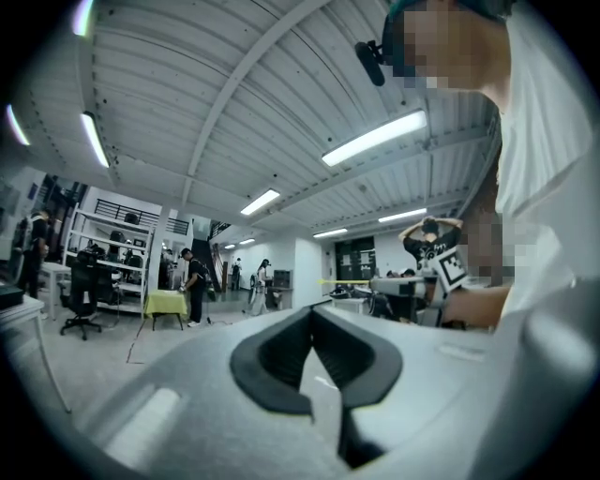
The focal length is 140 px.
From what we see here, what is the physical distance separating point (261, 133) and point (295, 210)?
2540 mm

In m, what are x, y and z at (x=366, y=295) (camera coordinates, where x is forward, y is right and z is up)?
(2.165, 1.029, -0.969)

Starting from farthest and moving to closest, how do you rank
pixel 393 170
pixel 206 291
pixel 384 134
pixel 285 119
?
pixel 206 291 → pixel 393 170 → pixel 285 119 → pixel 384 134

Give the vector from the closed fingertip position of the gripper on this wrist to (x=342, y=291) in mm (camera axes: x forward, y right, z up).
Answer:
(2198, 647, -862)

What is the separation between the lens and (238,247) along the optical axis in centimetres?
651.8

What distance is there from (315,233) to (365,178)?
8.868 ft

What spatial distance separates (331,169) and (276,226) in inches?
133.92

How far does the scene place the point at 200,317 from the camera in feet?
7.84

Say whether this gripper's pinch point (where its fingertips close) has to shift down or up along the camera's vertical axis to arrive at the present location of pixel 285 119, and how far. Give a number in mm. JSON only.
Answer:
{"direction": "up", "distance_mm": 1516}

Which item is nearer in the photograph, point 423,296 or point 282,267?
point 423,296

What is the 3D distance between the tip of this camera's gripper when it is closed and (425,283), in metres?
0.26

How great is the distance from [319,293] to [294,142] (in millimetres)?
4989

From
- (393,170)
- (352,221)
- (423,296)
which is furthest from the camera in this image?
(352,221)

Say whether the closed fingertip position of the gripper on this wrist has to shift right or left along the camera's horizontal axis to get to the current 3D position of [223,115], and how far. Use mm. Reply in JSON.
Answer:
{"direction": "left", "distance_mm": 1006}

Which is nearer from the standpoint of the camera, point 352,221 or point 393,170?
point 393,170

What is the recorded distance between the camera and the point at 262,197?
247.6 cm

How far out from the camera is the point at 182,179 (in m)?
2.35

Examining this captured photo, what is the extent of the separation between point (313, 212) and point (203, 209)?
10.745ft

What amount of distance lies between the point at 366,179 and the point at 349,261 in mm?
3755

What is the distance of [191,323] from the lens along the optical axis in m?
2.19

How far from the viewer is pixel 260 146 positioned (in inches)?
72.57

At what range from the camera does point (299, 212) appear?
13.708 feet

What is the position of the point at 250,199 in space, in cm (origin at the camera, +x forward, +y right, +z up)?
(332.7, -134.2, 97.3)

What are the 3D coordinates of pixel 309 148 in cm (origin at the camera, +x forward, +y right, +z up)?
(191.1, 7.7, 134.6)

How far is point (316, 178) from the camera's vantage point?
262.0 centimetres

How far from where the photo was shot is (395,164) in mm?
1852

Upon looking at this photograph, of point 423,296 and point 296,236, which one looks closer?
point 423,296
